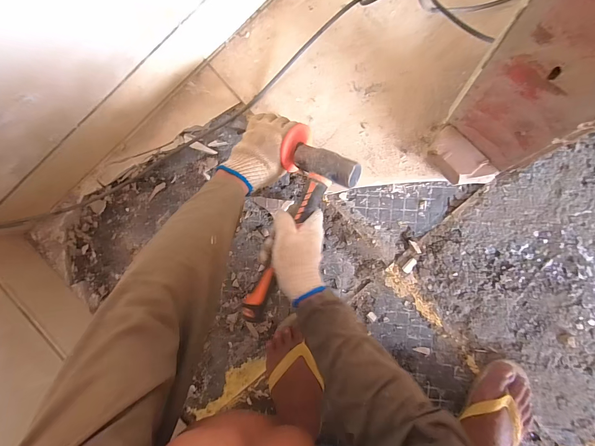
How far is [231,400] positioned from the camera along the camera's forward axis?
0.571m

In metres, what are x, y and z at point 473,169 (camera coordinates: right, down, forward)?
(0.274, -0.084, 0.466)

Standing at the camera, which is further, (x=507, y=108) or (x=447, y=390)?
(x=447, y=390)

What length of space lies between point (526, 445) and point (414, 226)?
0.454 metres

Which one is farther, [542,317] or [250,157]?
[542,317]

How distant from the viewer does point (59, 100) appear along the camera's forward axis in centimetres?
40.5

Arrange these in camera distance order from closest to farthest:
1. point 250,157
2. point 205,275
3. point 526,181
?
point 205,275, point 250,157, point 526,181

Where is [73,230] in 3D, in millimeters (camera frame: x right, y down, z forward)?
(-438, 15, 585)

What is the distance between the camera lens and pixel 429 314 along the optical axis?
21.66 inches

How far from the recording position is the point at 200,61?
54.8cm

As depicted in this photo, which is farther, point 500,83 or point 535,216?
point 535,216

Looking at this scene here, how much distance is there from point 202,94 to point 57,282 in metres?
0.446

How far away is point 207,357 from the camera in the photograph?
578 millimetres

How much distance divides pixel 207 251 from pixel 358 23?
48.4 cm

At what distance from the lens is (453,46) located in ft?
1.698

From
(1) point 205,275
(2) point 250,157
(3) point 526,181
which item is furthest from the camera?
(3) point 526,181

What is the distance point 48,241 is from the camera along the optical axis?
22.81 inches

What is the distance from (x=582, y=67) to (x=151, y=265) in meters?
0.427

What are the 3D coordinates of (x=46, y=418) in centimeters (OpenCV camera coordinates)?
(-16.5, 12.9, 19.7)

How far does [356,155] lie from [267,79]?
21.2cm

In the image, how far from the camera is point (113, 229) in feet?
1.907

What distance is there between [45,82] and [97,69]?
0.212ft

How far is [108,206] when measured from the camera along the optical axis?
0.581 metres
